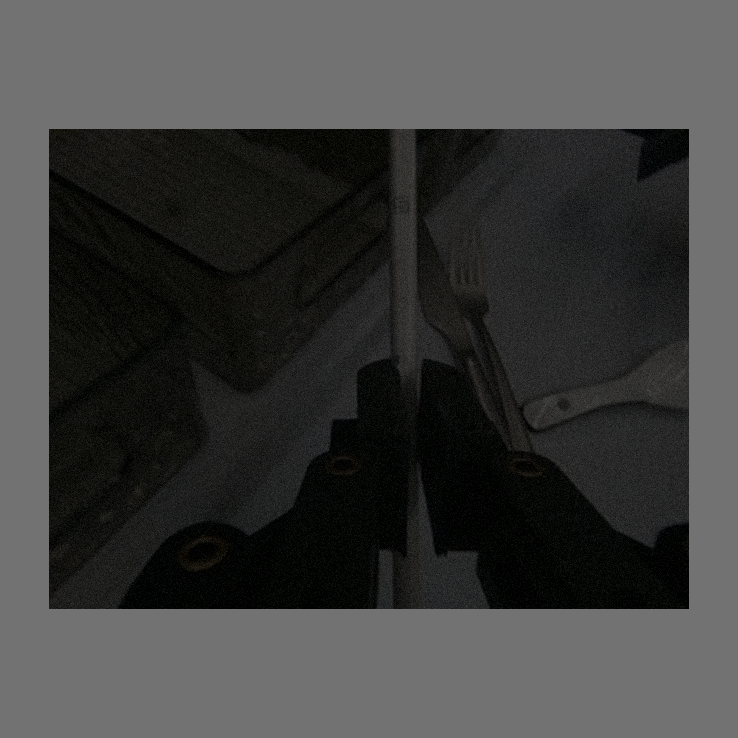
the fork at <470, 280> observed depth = 275 mm
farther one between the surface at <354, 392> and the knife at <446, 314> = the knife at <446, 314>
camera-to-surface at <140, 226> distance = 155 mm
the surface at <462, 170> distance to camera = 327 mm
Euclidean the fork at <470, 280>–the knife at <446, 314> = 37 mm
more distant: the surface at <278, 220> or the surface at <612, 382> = the surface at <278, 220>
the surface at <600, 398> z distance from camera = 222 mm
